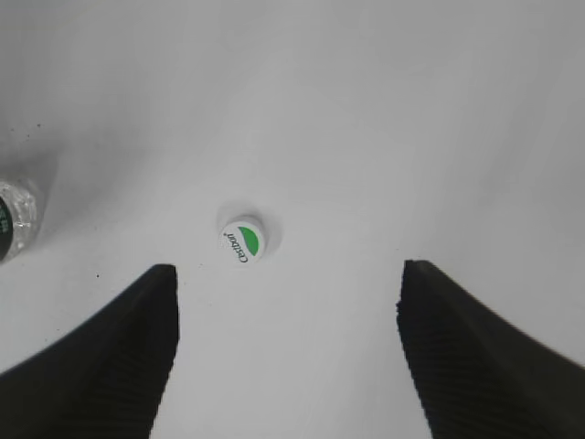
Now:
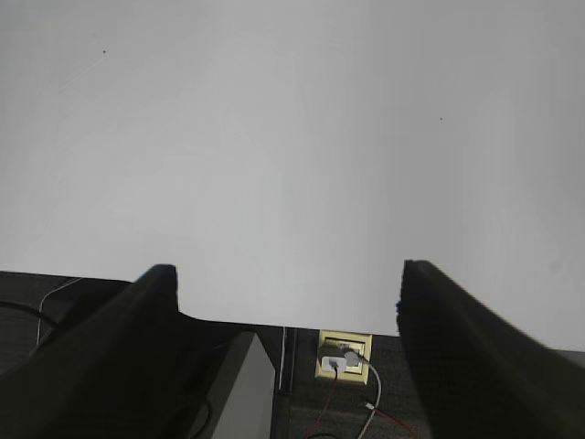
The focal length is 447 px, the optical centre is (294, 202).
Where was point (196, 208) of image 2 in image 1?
out of view
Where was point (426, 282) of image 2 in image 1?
on the gripper
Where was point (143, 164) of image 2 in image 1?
out of view
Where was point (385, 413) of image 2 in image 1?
out of view
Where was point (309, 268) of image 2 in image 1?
out of view
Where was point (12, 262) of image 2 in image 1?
out of view
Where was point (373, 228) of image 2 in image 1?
out of view
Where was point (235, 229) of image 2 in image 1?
out of view
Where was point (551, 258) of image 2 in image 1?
out of view
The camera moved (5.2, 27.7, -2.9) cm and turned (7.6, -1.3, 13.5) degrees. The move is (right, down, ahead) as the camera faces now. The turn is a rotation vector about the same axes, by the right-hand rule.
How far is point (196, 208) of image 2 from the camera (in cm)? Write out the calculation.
Match in image 1: out of view, so can't triangulate
Depth by eye ≈ 33.3 cm
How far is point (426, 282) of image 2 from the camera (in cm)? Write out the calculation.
Match in image 1: it moves with the camera, so can't triangulate
Depth by eye ≈ 10.3 cm
